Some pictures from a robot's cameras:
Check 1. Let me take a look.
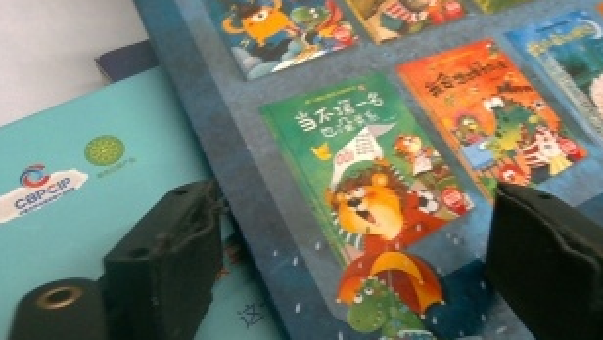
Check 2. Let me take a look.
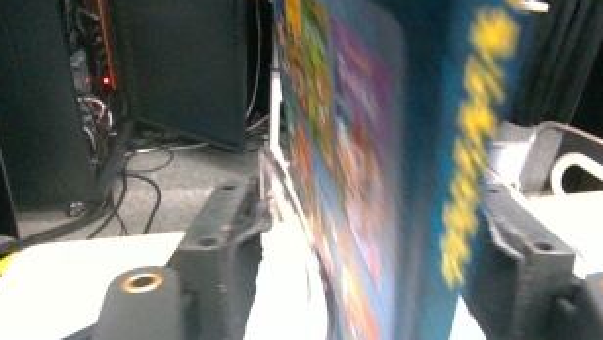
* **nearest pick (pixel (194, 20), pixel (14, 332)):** pixel (14, 332)
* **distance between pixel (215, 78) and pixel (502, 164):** 1404 millimetres
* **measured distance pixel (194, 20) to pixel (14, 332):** 1410 millimetres
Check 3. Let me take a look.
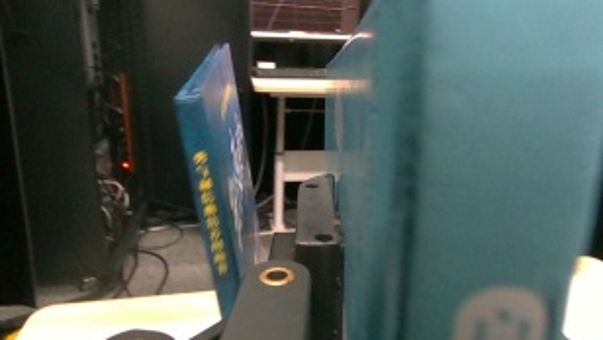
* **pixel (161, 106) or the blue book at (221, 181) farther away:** pixel (161, 106)
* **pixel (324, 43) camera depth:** 1847 millimetres
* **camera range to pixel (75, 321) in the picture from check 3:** 464 millimetres
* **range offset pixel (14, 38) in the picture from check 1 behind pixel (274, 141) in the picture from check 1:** 51 millimetres
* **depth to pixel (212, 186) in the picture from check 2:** 1690 millimetres
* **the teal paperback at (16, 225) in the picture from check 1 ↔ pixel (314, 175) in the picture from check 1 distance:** 74 millimetres
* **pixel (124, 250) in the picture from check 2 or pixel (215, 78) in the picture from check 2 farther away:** pixel (215, 78) in the picture from check 2
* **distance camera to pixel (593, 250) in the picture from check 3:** 1411 millimetres
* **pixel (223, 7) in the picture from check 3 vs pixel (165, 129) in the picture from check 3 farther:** pixel (165, 129) in the picture from check 3
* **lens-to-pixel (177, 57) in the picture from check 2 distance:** 1677 millimetres
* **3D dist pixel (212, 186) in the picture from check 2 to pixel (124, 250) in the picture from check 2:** 1296 millimetres
